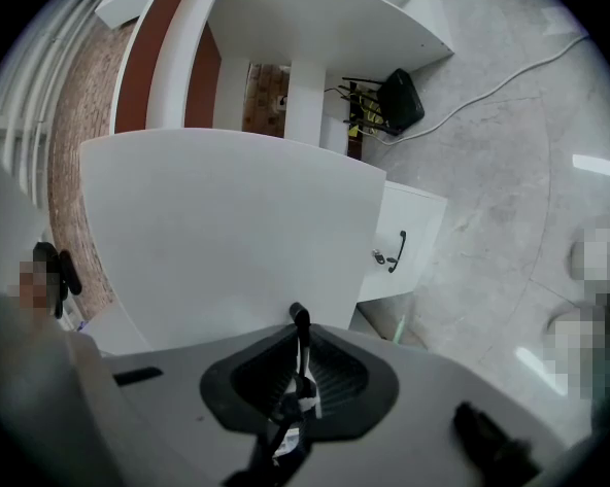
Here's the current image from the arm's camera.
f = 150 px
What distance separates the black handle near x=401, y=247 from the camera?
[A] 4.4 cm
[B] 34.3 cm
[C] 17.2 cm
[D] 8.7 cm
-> [B] 34.3 cm
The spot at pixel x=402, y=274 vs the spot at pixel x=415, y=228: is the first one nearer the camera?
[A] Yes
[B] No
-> [B] No
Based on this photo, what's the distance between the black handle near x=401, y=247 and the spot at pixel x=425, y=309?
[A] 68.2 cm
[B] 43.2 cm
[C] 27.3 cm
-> [C] 27.3 cm
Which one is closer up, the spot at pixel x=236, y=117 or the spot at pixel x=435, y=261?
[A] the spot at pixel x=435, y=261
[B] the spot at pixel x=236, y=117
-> [A] the spot at pixel x=435, y=261
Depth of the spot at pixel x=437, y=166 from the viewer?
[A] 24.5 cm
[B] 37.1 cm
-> [B] 37.1 cm
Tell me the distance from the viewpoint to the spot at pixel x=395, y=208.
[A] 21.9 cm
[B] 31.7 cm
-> [B] 31.7 cm
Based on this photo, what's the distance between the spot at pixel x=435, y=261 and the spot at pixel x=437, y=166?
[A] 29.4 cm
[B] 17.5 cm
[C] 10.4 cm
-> [A] 29.4 cm
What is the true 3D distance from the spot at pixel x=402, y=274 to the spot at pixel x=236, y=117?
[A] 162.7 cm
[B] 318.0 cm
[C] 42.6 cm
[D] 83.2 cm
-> [D] 83.2 cm
